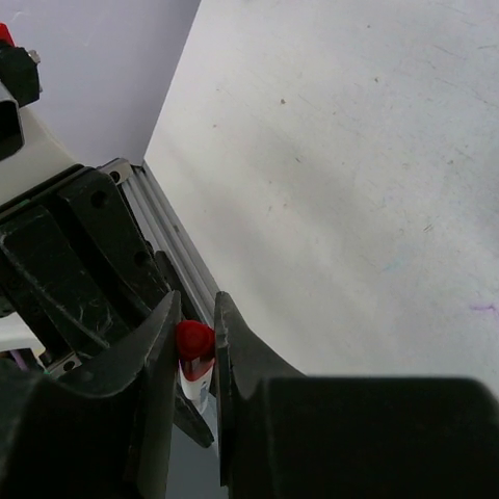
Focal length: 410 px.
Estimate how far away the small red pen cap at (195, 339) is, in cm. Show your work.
Physical span ≈ 1.1 cm
Edges: (195, 321), (195, 358)
Span in pixels = 358 - 321 = 37 px
Depth = focal length × physical span / span in pixels = 410 × 1.1 / 37 = 12.2 cm
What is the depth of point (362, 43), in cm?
32.9
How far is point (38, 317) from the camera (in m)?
0.187
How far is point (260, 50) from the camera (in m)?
0.437
